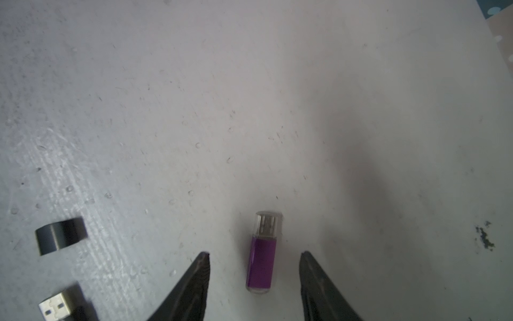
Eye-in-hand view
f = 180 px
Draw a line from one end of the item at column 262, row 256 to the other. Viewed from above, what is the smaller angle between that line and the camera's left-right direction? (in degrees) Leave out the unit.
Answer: 77
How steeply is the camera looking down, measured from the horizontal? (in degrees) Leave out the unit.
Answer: 76
